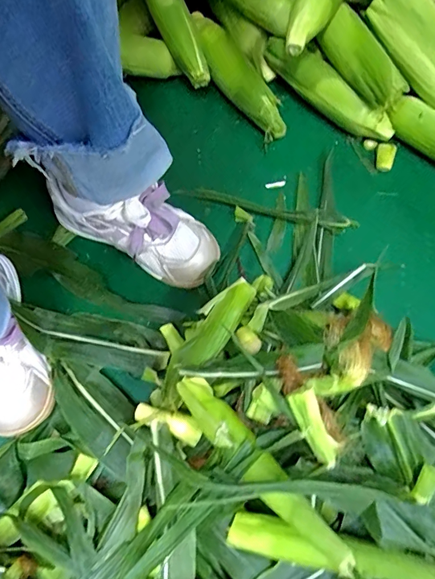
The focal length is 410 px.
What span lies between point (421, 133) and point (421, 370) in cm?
37.7

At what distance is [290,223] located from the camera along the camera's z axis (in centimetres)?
57.3

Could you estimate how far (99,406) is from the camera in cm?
47.3

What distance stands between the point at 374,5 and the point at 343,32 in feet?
0.201

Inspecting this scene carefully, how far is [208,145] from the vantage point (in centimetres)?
62.6

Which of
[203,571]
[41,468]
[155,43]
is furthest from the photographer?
[155,43]

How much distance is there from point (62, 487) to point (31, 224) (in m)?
0.345

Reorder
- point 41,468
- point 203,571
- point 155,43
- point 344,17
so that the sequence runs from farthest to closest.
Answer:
point 155,43
point 344,17
point 41,468
point 203,571

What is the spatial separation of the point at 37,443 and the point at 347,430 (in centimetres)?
32.2

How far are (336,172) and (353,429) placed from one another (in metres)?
0.403

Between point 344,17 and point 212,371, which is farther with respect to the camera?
point 344,17

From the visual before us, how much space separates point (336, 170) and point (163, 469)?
485 millimetres

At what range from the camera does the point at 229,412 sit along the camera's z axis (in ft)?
1.283

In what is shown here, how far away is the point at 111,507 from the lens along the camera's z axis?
438mm

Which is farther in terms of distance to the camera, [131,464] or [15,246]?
[15,246]

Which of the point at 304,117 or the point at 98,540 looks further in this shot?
the point at 304,117

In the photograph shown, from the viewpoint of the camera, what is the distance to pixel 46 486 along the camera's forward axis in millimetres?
442

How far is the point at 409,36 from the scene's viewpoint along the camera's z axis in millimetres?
556

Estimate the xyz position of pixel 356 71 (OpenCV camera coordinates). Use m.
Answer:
(0.192, -0.303, 0.569)

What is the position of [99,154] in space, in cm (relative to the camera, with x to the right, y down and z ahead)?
(-10.1, -11.5, 35.0)

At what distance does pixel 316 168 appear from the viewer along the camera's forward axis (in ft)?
1.997

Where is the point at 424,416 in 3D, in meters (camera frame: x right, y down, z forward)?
(0.185, 0.114, 0.367)

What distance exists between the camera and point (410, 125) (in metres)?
0.602
